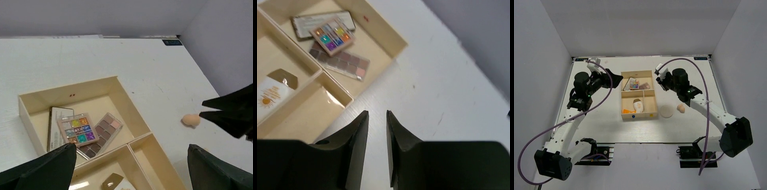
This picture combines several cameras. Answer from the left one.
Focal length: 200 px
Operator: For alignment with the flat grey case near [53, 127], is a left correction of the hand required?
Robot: yep
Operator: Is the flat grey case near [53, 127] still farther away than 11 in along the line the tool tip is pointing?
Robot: nope
